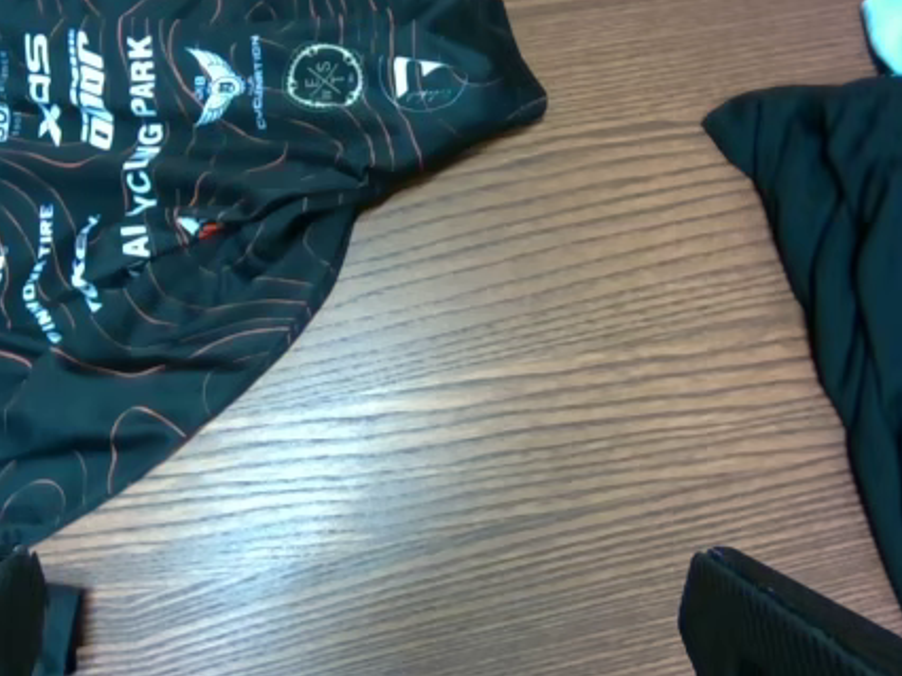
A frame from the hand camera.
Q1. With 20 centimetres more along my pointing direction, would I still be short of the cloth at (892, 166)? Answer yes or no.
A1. Yes.

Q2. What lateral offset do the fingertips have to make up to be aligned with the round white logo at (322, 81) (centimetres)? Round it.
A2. Estimate: 2 centimetres to the left.

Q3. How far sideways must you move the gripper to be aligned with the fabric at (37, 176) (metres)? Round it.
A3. My estimate is 0.17 metres to the left.

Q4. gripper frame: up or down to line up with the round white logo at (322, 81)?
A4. Move up.

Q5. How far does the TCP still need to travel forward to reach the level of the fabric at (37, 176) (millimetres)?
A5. It's 279 millimetres.

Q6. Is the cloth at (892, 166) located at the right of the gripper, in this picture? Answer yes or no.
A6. Yes.

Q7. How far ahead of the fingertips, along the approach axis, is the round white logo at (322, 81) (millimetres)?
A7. Still 313 millimetres.

